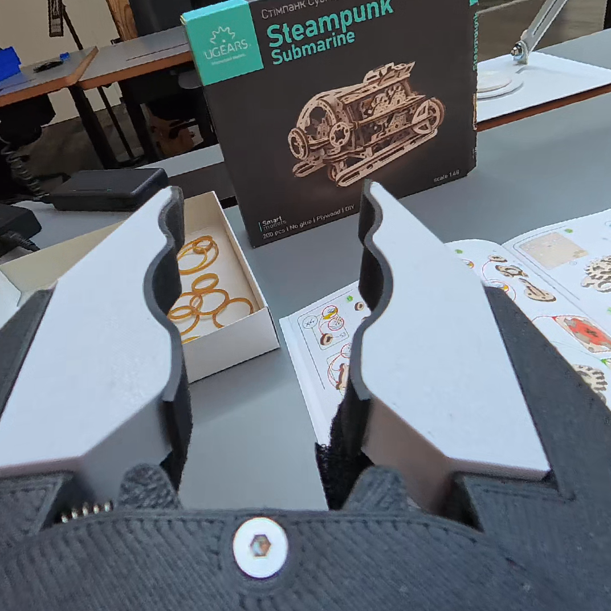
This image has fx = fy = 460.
The kit box at (338, 89) lies at roughly 29.5cm from the camera.
Between pixel (131, 300) and pixel (555, 208), the greater distance from the camera belongs to pixel (555, 208).
Pixel (23, 32) has a depth from the camera of 346.1cm.
The range from the camera to pixel (578, 126) is 40.5cm.
Weighing pixel (504, 0) against pixel (76, 255) for camera distance, the nearer is pixel (76, 255).
